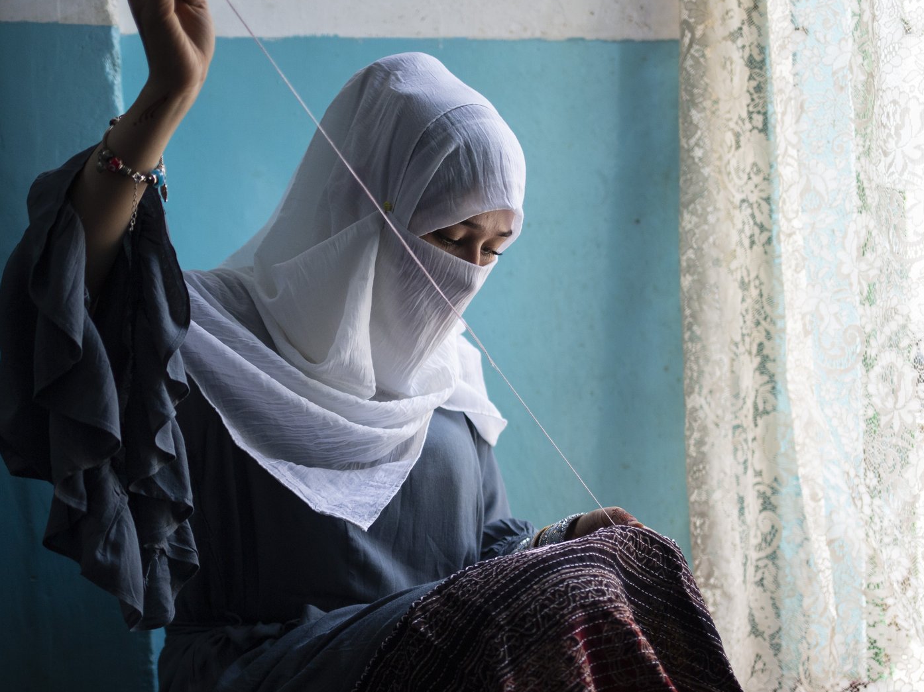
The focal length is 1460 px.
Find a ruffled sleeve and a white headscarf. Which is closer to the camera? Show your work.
Ruffled sleeve: pixel (100, 398), depth ≈ 114.0 cm
White headscarf: pixel (358, 293), depth ≈ 131.3 cm
Compare the depths: 114.0 < 131.3
Closer: ruffled sleeve
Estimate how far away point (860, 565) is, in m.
1.63
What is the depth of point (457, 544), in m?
1.38
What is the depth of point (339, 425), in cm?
130.6
